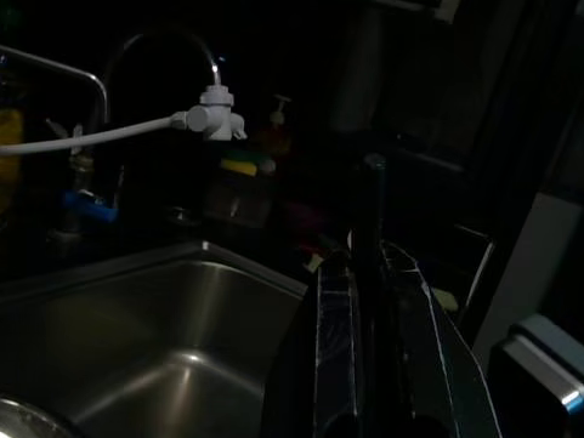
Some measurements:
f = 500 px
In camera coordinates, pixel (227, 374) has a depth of 79 centimeters.
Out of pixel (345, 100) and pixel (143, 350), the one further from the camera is pixel (345, 100).
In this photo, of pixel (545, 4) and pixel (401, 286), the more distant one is pixel (545, 4).
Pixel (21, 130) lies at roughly 54 centimeters from the camera.
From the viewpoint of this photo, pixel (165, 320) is 75 centimeters away.
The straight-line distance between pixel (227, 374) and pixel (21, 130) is 46 centimeters.
